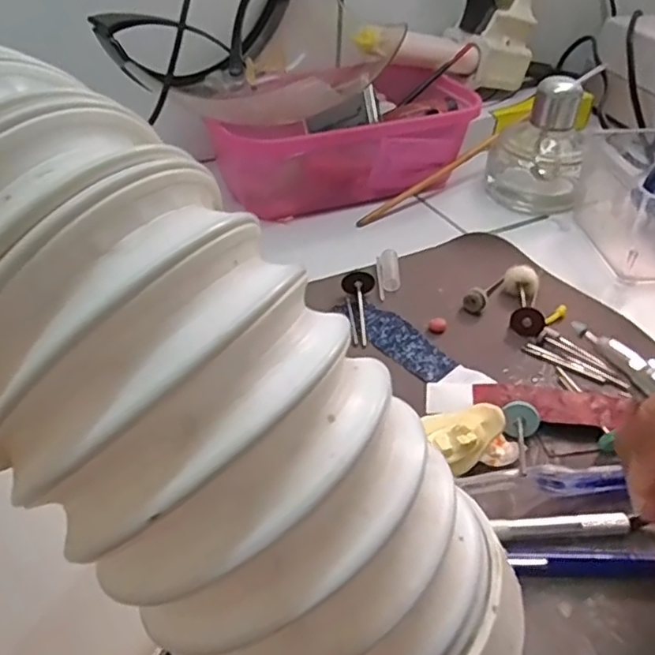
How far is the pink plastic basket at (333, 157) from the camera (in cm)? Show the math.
Opposite edges: (224, 182), (481, 104)
Physical span ~ 19.9 cm
Apparent span = sqrt((481 - 224)**2 + (182 - 104)**2) = 269 px
Focal length ~ 600 px
Depth = focal length * physical span / apparent span = 600 * 19.9 / 269 = 44.4 cm
